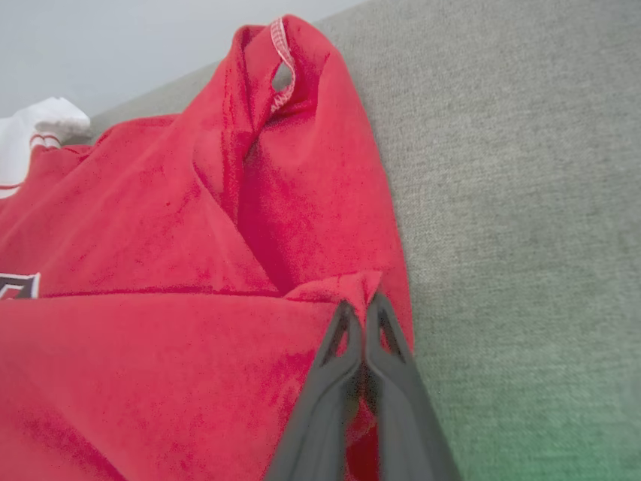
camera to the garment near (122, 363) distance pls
Roughly 14.0 centimetres.

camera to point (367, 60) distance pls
Roughly 20.2 centimetres.

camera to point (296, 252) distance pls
Roughly 14.5 centimetres.

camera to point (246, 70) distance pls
Roughly 19.2 centimetres.

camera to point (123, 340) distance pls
Roughly 14.3 centimetres.

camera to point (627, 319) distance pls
Roughly 10.0 centimetres.

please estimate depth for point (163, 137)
Roughly 20.1 centimetres.

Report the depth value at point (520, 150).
Roughly 13.8 centimetres.

